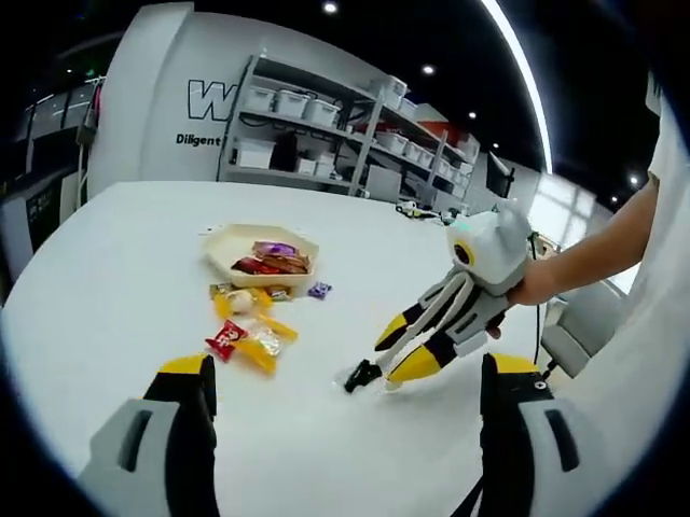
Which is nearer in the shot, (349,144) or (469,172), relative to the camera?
(349,144)

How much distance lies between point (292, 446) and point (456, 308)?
19.7 centimetres

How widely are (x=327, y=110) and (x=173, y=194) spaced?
192.0 cm

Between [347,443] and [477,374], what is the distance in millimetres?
220

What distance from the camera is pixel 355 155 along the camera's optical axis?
3044 millimetres

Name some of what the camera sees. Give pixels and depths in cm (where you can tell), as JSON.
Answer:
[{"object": "container", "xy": [259, 245], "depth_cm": 40.1}, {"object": "shelving", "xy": [323, 141], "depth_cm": 273.3}, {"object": "purple candy", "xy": [317, 289], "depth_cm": 35.0}, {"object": "desk", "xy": [109, 269]}, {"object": "dark candy", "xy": [359, 375], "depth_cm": 22.0}]

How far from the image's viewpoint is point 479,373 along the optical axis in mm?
268

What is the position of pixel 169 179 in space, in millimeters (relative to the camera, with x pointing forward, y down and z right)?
(1823, -874, -1985)

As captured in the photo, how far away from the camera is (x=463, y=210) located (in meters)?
1.447

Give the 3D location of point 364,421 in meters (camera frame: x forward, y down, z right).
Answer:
(0.178, 0.157, 0.015)

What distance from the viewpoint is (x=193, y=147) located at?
184.6cm

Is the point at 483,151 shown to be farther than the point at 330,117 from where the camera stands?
Yes

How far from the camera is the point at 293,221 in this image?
2.121 feet

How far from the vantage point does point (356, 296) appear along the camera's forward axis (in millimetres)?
380

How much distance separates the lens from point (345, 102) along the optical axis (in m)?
2.566

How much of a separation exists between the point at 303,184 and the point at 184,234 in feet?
8.566

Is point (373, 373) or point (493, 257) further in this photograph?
point (373, 373)

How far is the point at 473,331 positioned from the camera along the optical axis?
177mm
